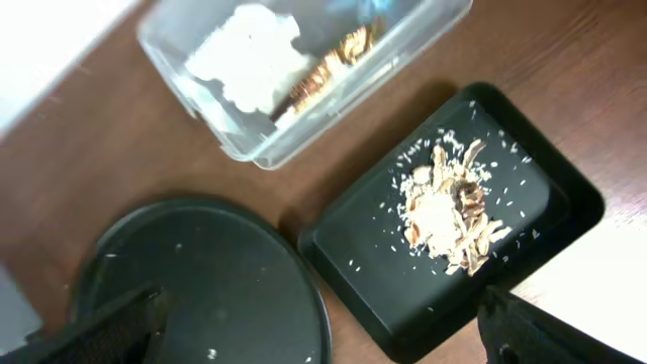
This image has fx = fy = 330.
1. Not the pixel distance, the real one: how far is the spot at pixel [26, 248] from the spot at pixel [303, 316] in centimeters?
42.8 cm
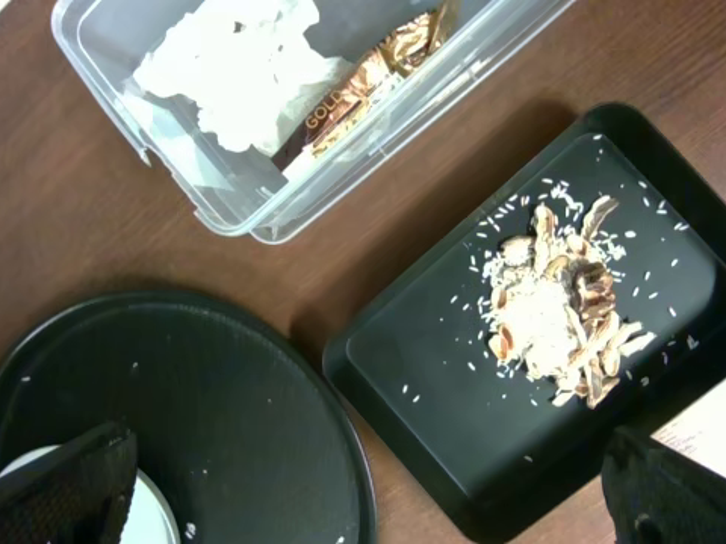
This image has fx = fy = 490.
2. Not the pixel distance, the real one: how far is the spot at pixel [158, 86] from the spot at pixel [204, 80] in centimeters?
3.6 cm
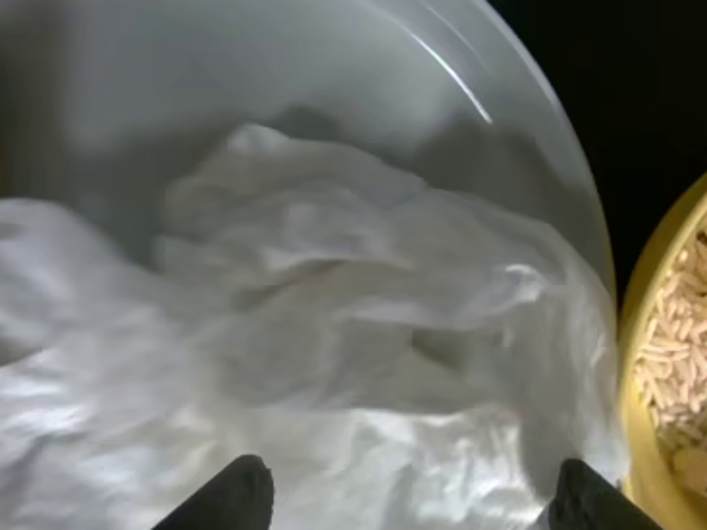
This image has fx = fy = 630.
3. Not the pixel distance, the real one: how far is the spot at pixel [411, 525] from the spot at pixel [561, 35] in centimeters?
11.2 cm
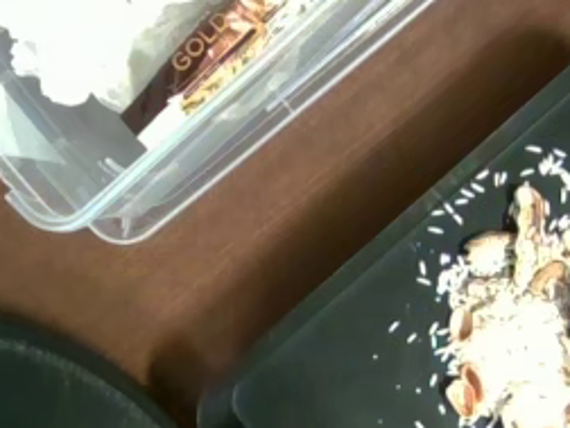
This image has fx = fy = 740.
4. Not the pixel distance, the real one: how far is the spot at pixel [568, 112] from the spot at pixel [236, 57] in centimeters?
16.1 cm
